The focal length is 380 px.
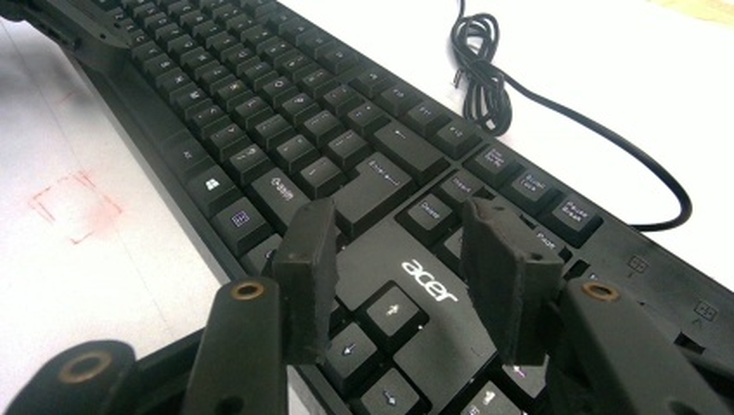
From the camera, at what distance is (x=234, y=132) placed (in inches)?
6.97

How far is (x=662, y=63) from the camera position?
24.4cm

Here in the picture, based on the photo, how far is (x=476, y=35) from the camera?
254 millimetres

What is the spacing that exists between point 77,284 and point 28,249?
33 millimetres

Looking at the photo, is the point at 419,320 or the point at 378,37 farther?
the point at 378,37

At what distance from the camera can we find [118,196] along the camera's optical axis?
182mm

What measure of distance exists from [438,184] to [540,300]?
0.295ft

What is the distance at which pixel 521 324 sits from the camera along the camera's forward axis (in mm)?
73

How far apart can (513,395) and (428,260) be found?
51 millimetres

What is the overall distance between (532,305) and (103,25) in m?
0.244

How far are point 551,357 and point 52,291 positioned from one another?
183mm

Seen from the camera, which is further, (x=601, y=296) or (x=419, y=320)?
(x=419, y=320)

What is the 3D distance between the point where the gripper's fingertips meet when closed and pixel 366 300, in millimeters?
34

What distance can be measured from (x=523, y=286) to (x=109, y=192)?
193 mm

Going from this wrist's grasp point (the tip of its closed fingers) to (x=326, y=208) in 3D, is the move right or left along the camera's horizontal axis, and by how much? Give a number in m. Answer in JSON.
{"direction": "left", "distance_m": 0.019}

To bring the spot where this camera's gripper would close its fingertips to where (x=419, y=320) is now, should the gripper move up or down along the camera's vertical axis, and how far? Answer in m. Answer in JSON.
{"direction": "down", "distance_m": 0.032}

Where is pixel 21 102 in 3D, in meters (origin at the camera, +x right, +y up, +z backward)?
(-0.208, 0.063, -0.226)

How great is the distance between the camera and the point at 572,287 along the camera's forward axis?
0.068 meters

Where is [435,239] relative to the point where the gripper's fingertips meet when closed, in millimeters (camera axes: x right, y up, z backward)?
(18, -6, -33)

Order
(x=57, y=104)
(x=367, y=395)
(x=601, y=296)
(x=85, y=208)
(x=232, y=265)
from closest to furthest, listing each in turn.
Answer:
(x=601, y=296), (x=367, y=395), (x=232, y=265), (x=85, y=208), (x=57, y=104)

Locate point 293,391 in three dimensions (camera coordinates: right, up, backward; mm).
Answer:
(-24, -61, -123)

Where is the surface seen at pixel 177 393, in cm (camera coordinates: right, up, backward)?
(-3.1, -3.0, -6.1)

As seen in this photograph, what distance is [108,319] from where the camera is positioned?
14.5 centimetres

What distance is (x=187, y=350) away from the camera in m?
0.064

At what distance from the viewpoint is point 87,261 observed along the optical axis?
16.1 cm

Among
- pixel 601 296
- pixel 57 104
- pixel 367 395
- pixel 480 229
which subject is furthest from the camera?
pixel 57 104

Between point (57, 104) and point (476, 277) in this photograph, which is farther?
point (57, 104)
